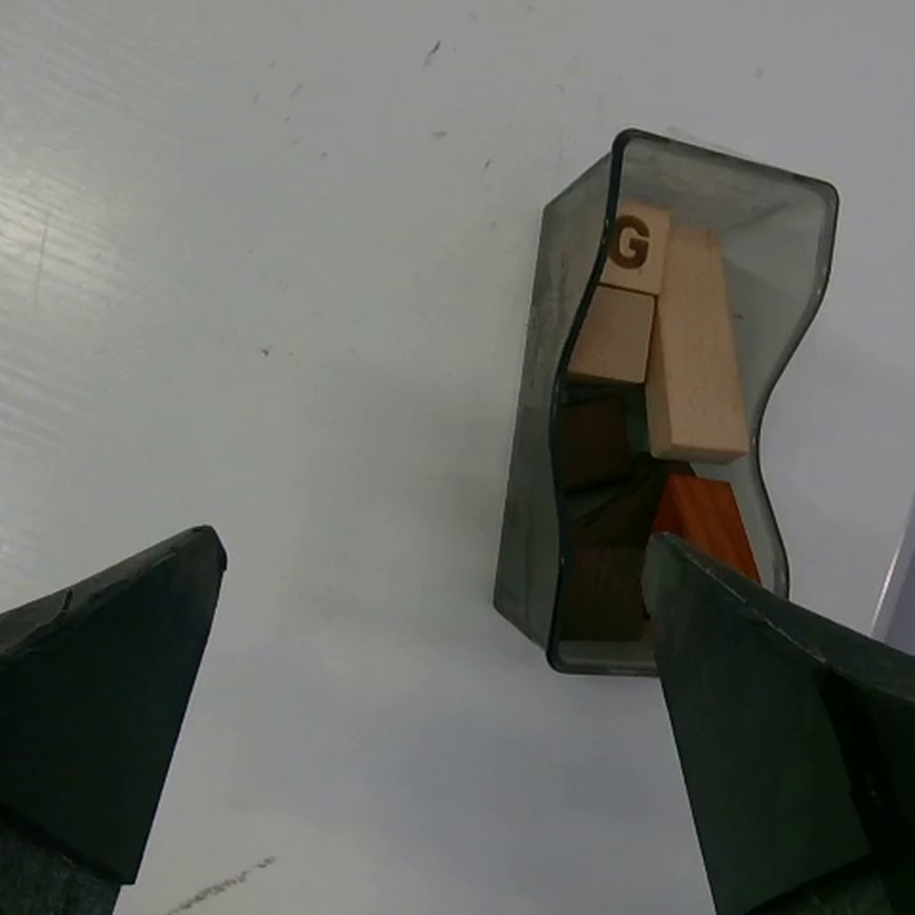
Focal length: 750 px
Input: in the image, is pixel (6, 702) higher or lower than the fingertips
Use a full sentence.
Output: Pixel (6, 702) is lower in the image.
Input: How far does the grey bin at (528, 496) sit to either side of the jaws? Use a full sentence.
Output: Measured sideways from the fingers, the position of the grey bin at (528, 496) is 2.9 cm right.
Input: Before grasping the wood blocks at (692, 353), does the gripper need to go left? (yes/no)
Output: No
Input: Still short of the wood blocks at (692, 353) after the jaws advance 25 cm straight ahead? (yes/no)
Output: No
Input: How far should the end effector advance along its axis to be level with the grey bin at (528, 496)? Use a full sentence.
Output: The axial distance from the jaws to the grey bin at (528, 496) is 7.0 cm.
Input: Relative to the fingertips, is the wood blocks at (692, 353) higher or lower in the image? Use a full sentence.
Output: The wood blocks at (692, 353) is higher in the image.
